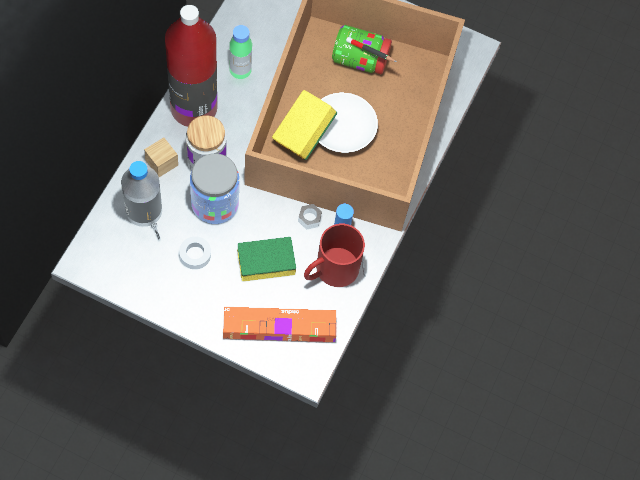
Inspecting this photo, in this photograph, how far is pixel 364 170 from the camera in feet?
7.868

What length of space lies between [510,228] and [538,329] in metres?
0.258

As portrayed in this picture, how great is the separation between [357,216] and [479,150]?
2.848 feet

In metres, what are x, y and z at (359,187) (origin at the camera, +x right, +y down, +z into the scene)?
(0.069, -0.091, 2.251)

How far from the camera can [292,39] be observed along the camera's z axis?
2368 millimetres

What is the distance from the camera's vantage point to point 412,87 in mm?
2479

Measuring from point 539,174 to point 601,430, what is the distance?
64.1 centimetres

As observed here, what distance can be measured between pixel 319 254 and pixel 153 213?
306mm

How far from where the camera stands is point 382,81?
248.0 cm

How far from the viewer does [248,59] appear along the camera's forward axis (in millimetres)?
2413

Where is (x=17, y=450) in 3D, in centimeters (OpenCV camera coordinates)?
(-64.6, 44.9, 276.4)

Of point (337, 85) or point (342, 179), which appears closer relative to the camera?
point (342, 179)

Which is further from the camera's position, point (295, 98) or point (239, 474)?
point (239, 474)

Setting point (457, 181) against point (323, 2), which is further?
point (457, 181)

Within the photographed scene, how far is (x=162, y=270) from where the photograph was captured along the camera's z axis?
2.293m

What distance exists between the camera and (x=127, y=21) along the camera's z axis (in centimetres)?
266.3

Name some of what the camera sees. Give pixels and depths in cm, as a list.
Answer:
- bottle [240,53]: 238.4 cm
- pen [369,49]: 239.1 cm

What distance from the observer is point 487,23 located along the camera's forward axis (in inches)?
129.68
